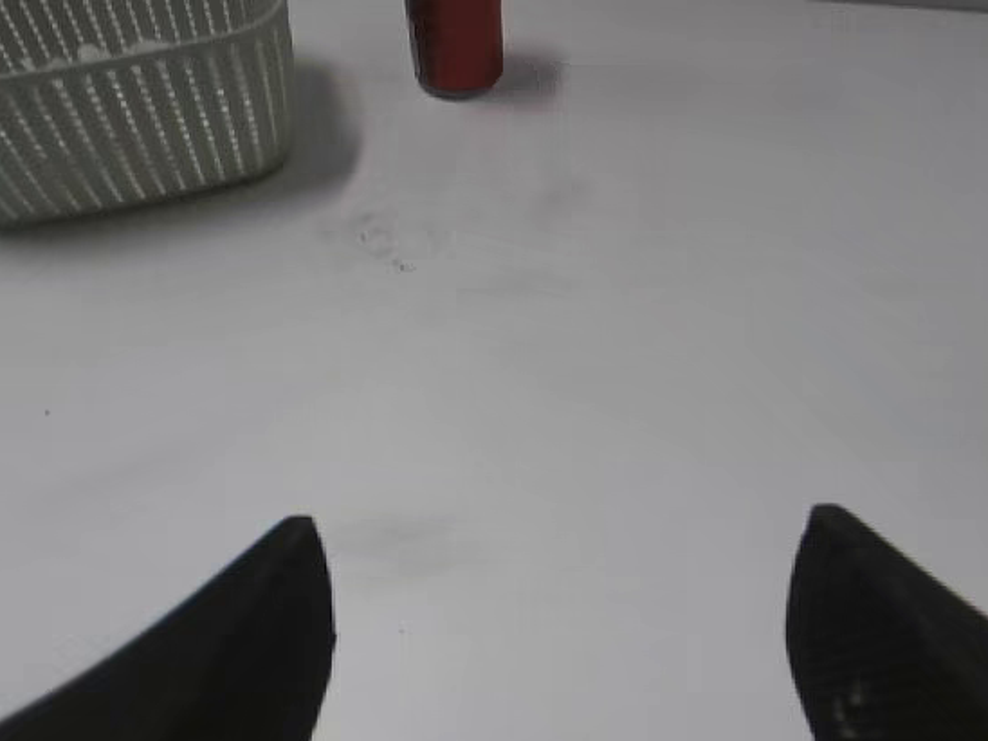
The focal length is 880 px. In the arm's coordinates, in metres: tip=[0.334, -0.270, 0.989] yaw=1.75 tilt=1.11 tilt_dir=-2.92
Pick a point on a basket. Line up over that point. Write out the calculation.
Basket: pixel (128, 100)
Spot straight below the gripper: below the picture
Error right in the picture ≈ -0.207 m
Error up in the picture ≈ 0.319 m
Picture right, in the arm's axes = (cos(yaw), sin(yaw)) = (cos(1.75), sin(1.75)) = (-0.178, 0.984)
Picture up, in the arm's axes = (-sin(yaw), cos(yaw)) = (-0.984, -0.178)
Move = error right × picture right + error up × picture up = -0.207 × (-0.178, 0.984) + 0.319 × (-0.984, -0.178) = (-0.277, -0.260) m
New position = tip + move = (0.334, -0.270) + (-0.277, -0.260) = (0.057, -0.530) m
Distance to move = √((-0.277)² + (-0.260)²) = 0.380 m
Lined up to begin with (within 0.02 m)? 0.380 ≥ 0.02, so no
